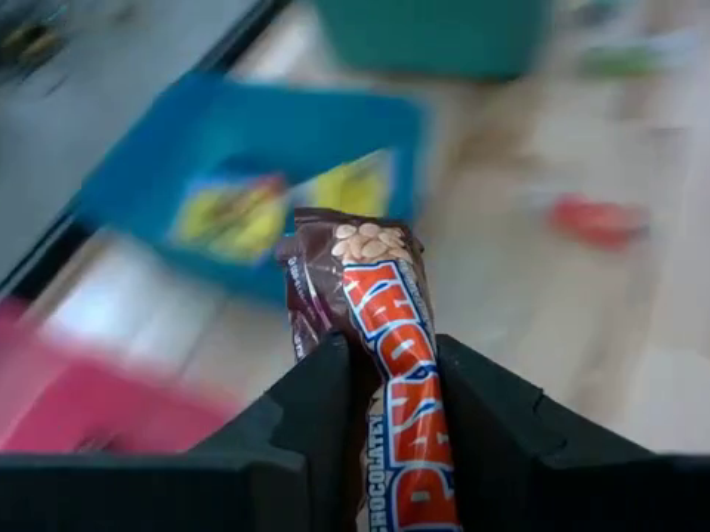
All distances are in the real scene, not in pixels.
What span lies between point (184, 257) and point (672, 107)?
0.324 meters

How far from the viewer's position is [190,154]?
34.6cm

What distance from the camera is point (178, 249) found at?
0.251m

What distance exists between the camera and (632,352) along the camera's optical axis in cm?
23.6

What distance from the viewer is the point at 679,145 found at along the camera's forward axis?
0.981 ft

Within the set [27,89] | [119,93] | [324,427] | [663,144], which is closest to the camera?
[324,427]

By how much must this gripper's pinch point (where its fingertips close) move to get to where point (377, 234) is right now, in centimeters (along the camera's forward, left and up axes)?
(0.3, 0.3, 2.8)

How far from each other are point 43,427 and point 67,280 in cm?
10.6

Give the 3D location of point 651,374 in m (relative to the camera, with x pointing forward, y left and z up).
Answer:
(0.229, -0.141, -0.052)

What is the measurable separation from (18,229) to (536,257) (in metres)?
1.931

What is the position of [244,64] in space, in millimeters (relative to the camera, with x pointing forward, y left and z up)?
(438, 101, 185)

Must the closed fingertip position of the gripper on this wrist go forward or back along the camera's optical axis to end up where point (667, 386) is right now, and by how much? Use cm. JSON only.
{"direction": "forward", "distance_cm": 11.5}

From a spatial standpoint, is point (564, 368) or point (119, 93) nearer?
point (564, 368)

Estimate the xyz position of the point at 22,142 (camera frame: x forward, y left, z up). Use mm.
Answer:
(1984, 1404, 522)

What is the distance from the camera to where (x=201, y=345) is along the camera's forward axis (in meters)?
0.283

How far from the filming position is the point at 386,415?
86 millimetres

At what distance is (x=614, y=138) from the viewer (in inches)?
12.27

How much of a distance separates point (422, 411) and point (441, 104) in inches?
12.48

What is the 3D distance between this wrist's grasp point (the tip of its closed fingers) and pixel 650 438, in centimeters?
17.3

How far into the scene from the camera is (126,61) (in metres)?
2.180

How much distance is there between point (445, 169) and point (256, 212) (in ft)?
0.428

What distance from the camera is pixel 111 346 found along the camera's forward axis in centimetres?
29.5

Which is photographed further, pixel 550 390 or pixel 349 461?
pixel 550 390

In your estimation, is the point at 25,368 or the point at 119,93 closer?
the point at 25,368

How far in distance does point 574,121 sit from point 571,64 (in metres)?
0.062

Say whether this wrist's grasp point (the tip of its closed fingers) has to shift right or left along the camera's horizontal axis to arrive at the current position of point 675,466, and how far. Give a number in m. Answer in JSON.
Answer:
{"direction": "right", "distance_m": 0.017}

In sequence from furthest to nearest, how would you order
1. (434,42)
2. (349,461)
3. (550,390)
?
(434,42)
(550,390)
(349,461)
